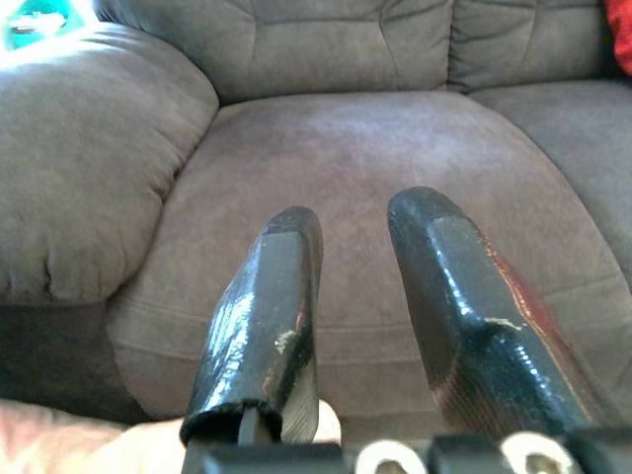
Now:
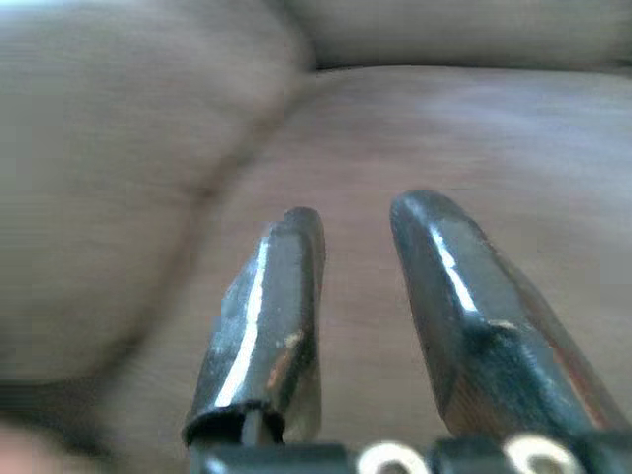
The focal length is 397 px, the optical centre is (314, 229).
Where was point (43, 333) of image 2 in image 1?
[84, 271]
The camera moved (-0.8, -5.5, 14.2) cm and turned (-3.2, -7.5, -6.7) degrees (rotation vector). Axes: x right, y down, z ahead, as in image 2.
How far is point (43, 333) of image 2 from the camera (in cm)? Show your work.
Same point in image 1: (84, 271)
Lens distortion: small
With the camera's turn undone = (84, 271) rotated by (3.2, 7.5, 6.7) degrees = (147, 224)
Parallax in y = 224 - 333 = -109 px
Pixels from centre = 224 - 229 = -5 px
Depth = (focal length * move down - pixels from centre * move ahead) / parallax = (397 * (-5.5) - (-5) * 14.2) / (-109) = (-2183.5 - (-71)) / (-109) = -2112.5 / (-109) = 19.4 cm
